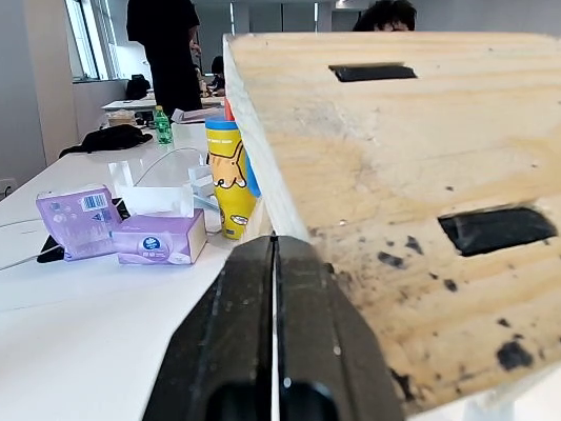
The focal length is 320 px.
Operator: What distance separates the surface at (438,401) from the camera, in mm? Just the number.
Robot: 75
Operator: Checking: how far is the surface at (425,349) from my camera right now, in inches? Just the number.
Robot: 3.2
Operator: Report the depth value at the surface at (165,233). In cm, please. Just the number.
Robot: 48.2
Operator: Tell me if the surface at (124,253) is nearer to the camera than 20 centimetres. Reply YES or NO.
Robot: NO.
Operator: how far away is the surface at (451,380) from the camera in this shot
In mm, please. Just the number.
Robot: 78
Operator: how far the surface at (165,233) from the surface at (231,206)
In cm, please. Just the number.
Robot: 12.4
